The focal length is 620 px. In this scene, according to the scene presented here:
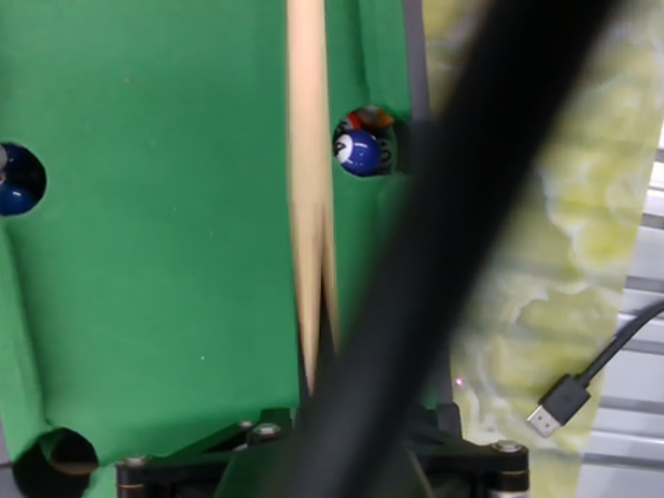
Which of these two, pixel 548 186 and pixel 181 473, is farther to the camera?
pixel 548 186

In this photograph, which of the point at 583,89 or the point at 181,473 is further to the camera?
the point at 583,89

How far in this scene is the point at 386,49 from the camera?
29.1 centimetres

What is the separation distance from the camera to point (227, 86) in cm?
30.3

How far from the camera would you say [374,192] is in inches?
12.51

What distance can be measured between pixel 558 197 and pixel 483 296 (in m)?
0.075

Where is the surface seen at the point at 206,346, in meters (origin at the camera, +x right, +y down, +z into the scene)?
(-0.065, 0.051, 0.323)

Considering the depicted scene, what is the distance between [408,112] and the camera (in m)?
0.295

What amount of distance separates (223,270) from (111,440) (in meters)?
0.108

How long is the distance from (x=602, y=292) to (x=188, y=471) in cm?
33.6

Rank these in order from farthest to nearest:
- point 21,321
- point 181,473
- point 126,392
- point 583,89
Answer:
1. point 583,89
2. point 126,392
3. point 21,321
4. point 181,473

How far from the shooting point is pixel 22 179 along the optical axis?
322mm

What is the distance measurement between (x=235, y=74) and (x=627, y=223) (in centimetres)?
25.5

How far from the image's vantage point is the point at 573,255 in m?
0.391

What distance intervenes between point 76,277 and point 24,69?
10.1 centimetres

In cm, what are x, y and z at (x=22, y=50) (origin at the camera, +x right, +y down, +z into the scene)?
(-14.3, -9.2, 29.1)

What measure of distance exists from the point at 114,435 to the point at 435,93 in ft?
0.830

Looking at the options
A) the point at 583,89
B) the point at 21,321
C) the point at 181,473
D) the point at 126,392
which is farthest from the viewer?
the point at 583,89

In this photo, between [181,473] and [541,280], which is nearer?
[181,473]

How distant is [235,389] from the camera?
0.328m

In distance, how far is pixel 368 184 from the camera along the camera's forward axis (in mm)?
317

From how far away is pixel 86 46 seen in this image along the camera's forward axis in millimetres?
294

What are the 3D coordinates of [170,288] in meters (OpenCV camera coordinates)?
(-0.082, 0.020, 0.316)
